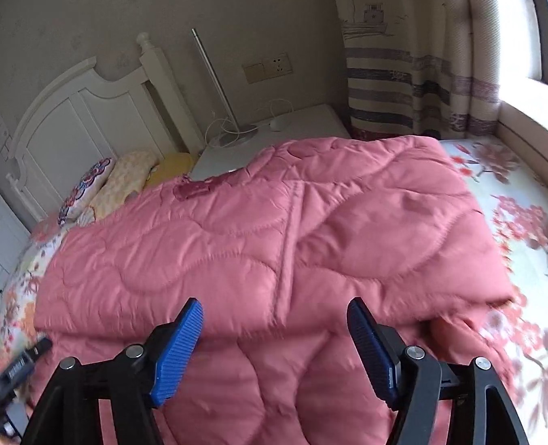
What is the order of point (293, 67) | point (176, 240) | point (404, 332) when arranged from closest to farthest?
point (404, 332) → point (176, 240) → point (293, 67)

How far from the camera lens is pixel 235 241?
0.604 ft

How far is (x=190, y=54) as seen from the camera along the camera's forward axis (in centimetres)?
77.2

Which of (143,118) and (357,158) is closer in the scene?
(357,158)

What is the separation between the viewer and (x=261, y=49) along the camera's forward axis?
774 millimetres

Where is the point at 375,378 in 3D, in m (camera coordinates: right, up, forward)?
(0.034, -0.050, 0.065)

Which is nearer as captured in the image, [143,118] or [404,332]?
[404,332]

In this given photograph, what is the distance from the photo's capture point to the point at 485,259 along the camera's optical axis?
0.12 meters

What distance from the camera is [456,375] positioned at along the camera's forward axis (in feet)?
0.17

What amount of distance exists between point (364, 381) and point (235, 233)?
0.14 metres

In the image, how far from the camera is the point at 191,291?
168mm

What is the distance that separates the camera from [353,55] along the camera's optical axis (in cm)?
55.3

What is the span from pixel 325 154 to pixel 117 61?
107.3cm

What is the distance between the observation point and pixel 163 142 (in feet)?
3.23

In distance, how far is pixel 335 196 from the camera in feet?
0.63

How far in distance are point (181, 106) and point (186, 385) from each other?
3.245 feet

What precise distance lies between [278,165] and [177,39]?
0.86 meters

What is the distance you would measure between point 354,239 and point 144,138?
43.11 inches

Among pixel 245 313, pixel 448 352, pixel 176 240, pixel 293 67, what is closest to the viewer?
pixel 448 352

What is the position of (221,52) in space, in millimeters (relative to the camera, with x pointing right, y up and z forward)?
(-198, 653, 774)

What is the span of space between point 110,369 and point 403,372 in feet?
0.31

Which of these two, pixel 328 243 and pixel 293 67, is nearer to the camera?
pixel 328 243

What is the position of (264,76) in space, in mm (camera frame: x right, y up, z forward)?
(-37, 567, 848)
